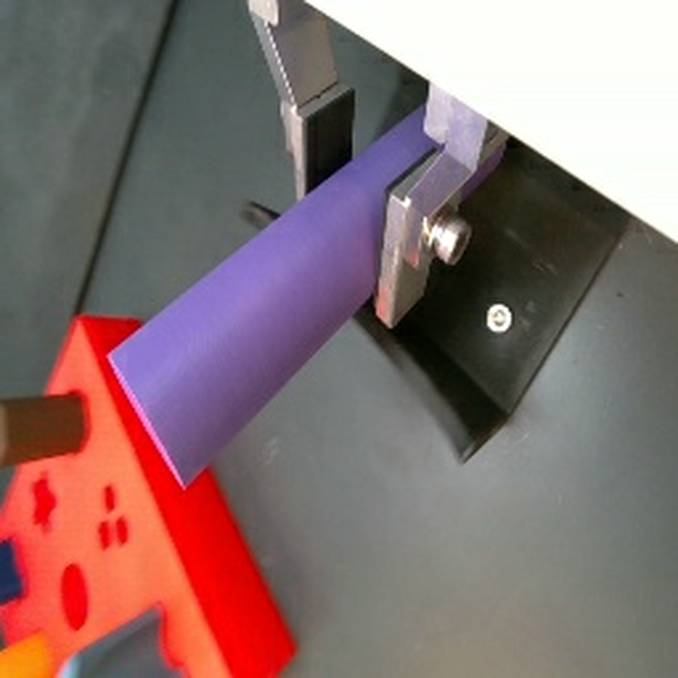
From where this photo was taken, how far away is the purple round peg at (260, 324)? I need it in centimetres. 11.8 centimeters.
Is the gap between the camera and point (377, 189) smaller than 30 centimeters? Yes.
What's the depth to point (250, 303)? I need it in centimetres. 11.8 centimeters.
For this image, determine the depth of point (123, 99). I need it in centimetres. 33.3 centimeters.
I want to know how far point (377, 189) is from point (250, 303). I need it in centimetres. 5.6 centimeters.
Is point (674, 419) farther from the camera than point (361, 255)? Yes.
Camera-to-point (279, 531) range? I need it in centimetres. 26.5 centimeters.
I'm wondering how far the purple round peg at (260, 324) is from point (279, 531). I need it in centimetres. 17.5 centimeters.
